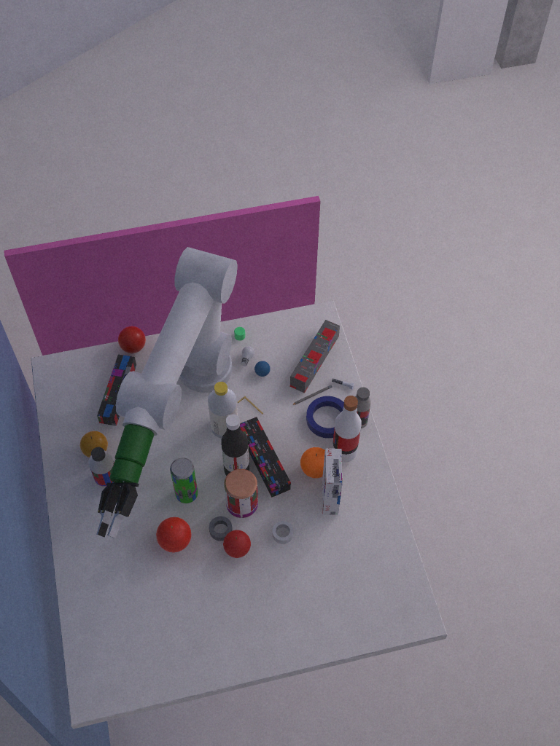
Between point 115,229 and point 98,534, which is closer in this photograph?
point 98,534

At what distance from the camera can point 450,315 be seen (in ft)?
11.617

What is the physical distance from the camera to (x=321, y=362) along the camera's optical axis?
2.330m

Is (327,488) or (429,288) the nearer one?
(327,488)

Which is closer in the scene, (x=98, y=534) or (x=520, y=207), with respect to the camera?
(x=98, y=534)

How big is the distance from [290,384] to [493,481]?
45.87 inches

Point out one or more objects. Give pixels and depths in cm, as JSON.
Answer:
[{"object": "box", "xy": [112, 389], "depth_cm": 225.3}]

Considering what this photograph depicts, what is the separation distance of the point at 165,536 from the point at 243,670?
0.329m

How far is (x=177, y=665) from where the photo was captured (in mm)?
1926

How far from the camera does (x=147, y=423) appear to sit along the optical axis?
199.5 centimetres

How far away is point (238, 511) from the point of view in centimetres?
207.7

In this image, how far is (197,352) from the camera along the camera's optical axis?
2198mm

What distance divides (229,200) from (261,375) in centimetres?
173.7

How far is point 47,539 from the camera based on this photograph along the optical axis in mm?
2266

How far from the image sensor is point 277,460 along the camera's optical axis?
2146 millimetres

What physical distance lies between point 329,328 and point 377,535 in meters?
0.553

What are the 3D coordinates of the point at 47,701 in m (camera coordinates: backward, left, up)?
(-1.860, 0.471, -0.668)

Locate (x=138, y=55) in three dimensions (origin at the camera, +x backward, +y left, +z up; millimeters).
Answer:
(-4378, 677, 1515)
